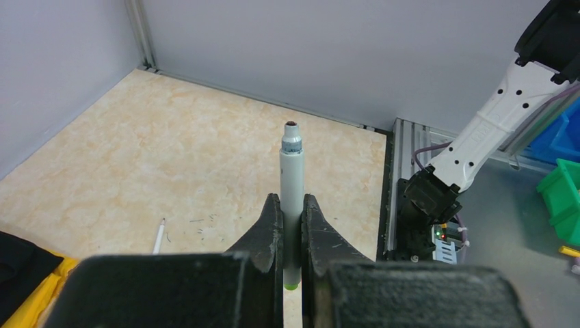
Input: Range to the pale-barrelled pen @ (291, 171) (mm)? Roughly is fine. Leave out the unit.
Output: 107
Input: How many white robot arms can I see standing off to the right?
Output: There is one white robot arm on the right.
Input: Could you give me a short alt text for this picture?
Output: A robot gripper holds a slim, pale pen-like object upright over a light wooden tabletop, with a white robot arm to the right.
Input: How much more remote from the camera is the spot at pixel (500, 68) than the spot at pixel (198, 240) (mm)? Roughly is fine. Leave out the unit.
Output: 119
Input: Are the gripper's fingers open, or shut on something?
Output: Closed on an object
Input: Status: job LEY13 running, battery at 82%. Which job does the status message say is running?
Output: The job running is LEY13.
